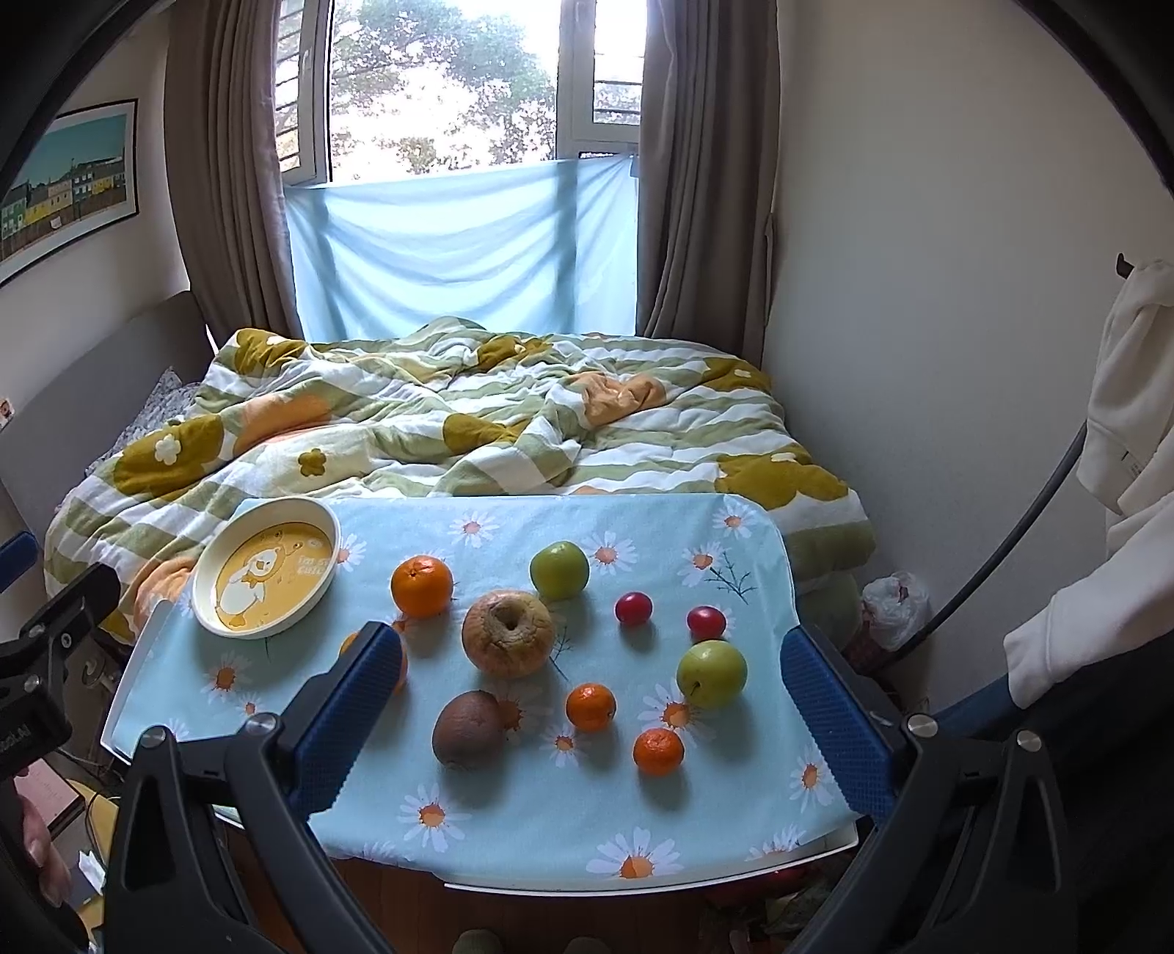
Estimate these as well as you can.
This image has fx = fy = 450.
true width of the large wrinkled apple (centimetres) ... 7
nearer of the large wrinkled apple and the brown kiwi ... brown kiwi
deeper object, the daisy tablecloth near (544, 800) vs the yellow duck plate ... yellow duck plate
